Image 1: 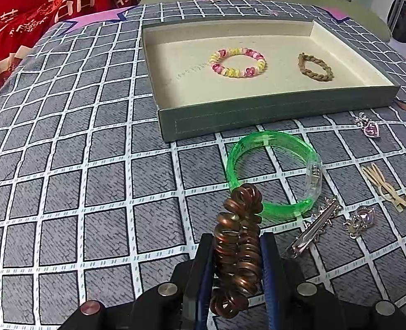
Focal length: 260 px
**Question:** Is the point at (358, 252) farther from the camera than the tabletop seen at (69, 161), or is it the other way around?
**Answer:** tabletop seen at (69, 161)

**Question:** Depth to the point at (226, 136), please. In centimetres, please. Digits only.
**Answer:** 21.8

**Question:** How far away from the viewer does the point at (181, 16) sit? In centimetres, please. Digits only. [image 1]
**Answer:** 42.2

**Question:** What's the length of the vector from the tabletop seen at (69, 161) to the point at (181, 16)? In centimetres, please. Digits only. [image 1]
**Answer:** 35.7

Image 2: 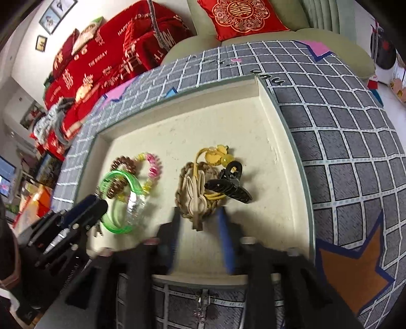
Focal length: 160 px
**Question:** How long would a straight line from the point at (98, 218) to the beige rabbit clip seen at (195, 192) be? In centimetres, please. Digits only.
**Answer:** 10.7

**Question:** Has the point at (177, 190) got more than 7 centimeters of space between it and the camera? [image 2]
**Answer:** yep

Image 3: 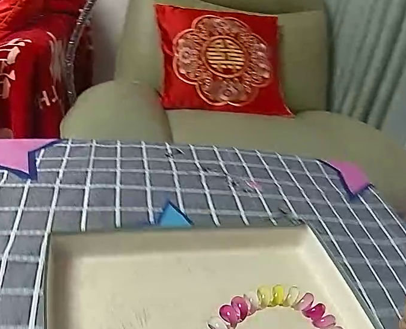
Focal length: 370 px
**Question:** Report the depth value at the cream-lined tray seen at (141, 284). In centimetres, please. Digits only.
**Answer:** 32.8

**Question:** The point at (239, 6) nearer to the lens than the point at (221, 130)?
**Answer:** nope

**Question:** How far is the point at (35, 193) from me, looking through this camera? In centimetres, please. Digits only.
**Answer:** 42.4

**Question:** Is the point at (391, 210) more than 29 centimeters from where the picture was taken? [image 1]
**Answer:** nope

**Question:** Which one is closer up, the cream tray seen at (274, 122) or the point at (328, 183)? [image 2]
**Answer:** point at (328, 183)

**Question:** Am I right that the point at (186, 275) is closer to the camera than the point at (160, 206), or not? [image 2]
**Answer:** yep

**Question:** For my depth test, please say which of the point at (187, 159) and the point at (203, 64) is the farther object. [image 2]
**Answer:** point at (203, 64)

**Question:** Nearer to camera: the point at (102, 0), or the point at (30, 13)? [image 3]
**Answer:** point at (30, 13)

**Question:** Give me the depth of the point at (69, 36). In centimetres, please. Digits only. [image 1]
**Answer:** 39.9

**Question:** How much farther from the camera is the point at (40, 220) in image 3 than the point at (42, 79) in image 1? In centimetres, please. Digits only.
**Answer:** 8.7

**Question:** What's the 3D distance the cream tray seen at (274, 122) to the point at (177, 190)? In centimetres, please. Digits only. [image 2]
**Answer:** 12.0

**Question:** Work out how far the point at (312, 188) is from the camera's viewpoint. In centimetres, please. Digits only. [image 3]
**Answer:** 57.2

